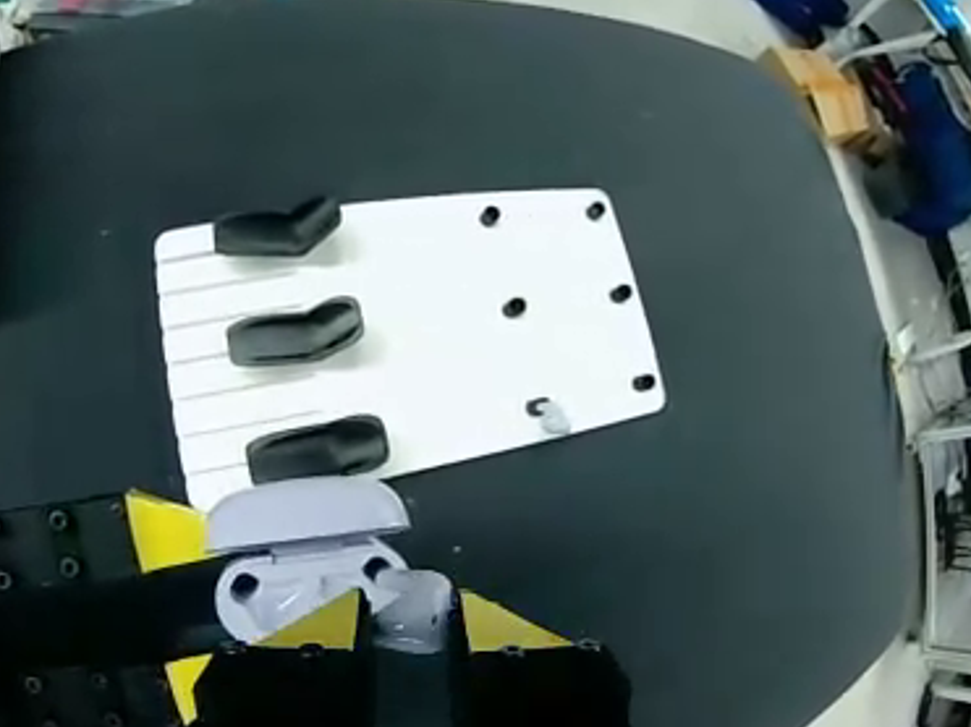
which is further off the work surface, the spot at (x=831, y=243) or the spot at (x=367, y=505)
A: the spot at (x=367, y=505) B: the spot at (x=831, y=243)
A
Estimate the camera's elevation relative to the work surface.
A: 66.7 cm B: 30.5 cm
B
